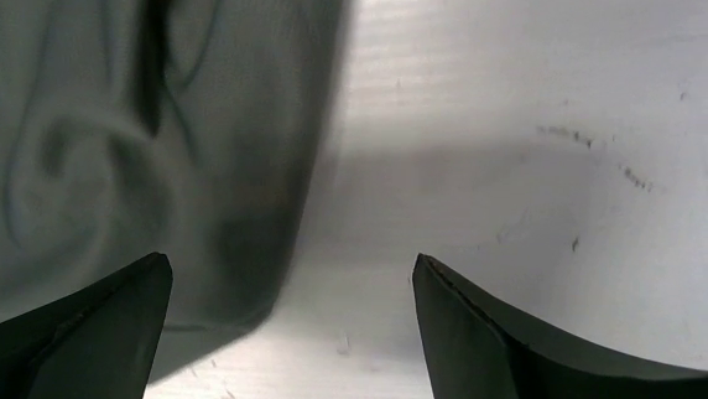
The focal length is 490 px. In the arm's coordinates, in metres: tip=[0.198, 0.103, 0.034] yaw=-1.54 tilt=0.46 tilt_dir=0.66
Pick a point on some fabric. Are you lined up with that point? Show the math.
Fabric: at (123, 63)
Spot straight below the gripper: (315, 225)
Offset right in the picture ~ -0.055 m
Offset up in the picture ~ 0.056 m
Picture right, in the arm's axes = (cos(yaw), sin(yaw)) = (cos(-1.54), sin(-1.54)) = (0.031, -1.000)
Picture up, in the arm's axes = (-sin(yaw), cos(yaw)) = (1.000, 0.031)
Move = offset right * picture right + offset up * picture up = -0.055 * (0.031, -1.000) + 0.056 * (1.000, 0.031) = (0.054, 0.057) m
Target = tip + move = (0.198, 0.103) + (0.054, 0.057) = (0.252, 0.160) m
Length of the move = sqrt(0.054**2 + 0.057**2) = 0.079 m
Lined up (within 0.02 m)? 0.079 >= 0.02, so no
